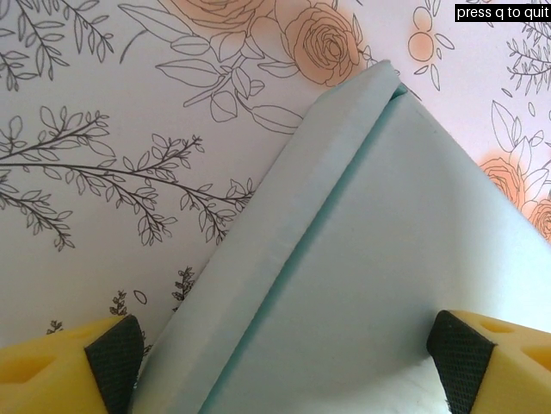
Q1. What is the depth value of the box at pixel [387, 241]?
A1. Its depth is about 85 mm.

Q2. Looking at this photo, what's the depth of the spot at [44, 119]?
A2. I'd estimate 87 mm.

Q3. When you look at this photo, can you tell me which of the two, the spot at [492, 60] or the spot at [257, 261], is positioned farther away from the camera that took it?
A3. Looks like the spot at [492, 60].

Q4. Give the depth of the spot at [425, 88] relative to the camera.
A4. I'd estimate 132 mm.

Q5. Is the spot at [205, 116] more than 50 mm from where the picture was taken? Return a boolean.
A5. True

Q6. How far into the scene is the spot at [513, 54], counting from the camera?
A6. 148 mm from the camera.

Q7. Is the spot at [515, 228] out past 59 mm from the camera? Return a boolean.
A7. True

